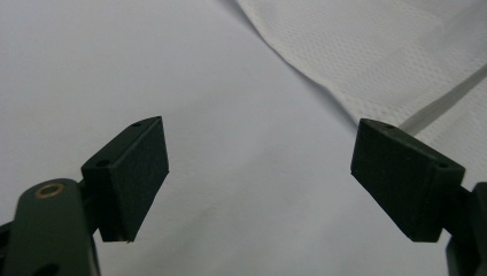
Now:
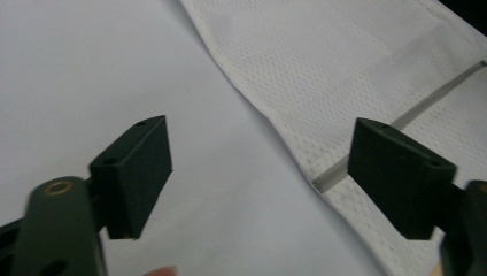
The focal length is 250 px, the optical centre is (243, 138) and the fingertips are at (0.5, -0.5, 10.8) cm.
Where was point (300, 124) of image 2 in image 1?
[358, 91]
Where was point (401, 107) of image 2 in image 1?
[461, 73]
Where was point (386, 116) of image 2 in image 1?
[446, 83]
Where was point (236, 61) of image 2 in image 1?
[286, 41]
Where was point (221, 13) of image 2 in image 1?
[268, 1]
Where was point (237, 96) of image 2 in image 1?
[292, 72]
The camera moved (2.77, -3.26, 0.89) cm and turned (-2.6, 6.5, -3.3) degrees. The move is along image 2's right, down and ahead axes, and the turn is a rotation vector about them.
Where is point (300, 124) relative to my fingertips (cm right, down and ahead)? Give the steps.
Match in image 1: (358, 91)
Lens distortion: small
Corrected for the turn = (358, 91) rotated by (2.6, -6.5, 3.3) degrees = (329, 87)
Shift in y = 87 - 124 = -37 px
Pixels from centre = 87 - 138 = -51 px
Depth = (focal length * move down - pixels from centre * move ahead) / shift = (250 * (-3.26) - (-51) * 0.89) / (-37) = (-815 - (-45.39)) / (-37) = -769.61 / (-37) = 20.8 cm
Right of the camera = (x - centre x) * depth / focal length = (300 - 243) * 20.8 / 250 = 4.7 cm
Down from the camera = (y - centre y) * depth / focal length = (124 - 138) * 20.8 / 250 = -1.2 cm
From the fingertips = (right, down, depth) - fingertips = (4.7, -1.2, 20.8) - (0.5, -0.5, 10.8) = (4.2, -0.7, 10.0) cm
Between the fingers? no
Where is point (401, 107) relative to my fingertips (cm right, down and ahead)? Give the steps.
Match in image 1: (461, 73)
Lens distortion: small
Corrected for the turn = (461, 73) rotated by (2.6, -6.5, 3.3) degrees = (421, 78)
Shift in y = 78 - 107 = -29 px
Pixels from centre = 78 - 138 = -60 px
Depth = (focal length * move down - pixels from centre * move ahead) / shift = (250 * (-3.26) - (-60) * 0.89) / (-29) = (-815 - (-53.4)) / (-29) = -761.6 / (-29) = 26.3 cm
Right of the camera = (x - centre x) * depth / focal length = (401 - 243) * 26.3 / 250 = 16.6 cm
Down from the camera = (y - centre y) * depth / focal length = (107 - 138) * 26.3 / 250 = -3.3 cm
From the fingertips = (right, down, depth) - fingertips = (16.6, -3.3, 26.3) - (0.5, -0.5, 10.8) = (16.1, -2.8, 15.5) cm
Between the fingers? no
